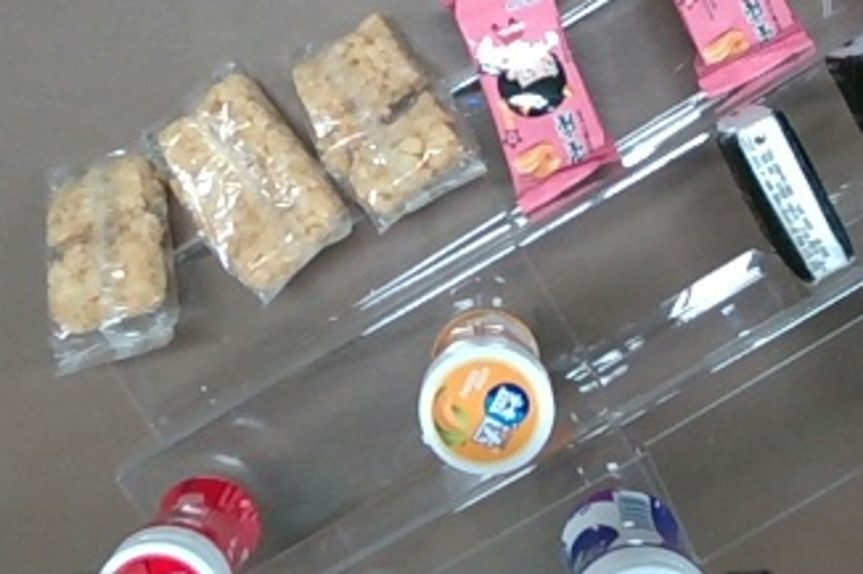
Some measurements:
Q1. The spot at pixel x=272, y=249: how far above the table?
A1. 47 mm.

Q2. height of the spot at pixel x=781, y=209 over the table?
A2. 142 mm.

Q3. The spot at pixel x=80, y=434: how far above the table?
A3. 0 mm.

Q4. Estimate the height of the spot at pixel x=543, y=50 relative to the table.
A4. 66 mm.

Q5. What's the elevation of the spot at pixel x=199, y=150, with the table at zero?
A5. 26 mm.

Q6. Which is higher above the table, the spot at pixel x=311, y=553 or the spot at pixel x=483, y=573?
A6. The spot at pixel x=483, y=573.

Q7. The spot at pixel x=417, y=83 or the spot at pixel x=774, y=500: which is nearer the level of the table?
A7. The spot at pixel x=774, y=500.

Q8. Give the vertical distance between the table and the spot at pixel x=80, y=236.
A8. 36 mm.

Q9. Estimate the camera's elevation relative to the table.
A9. 572 mm.

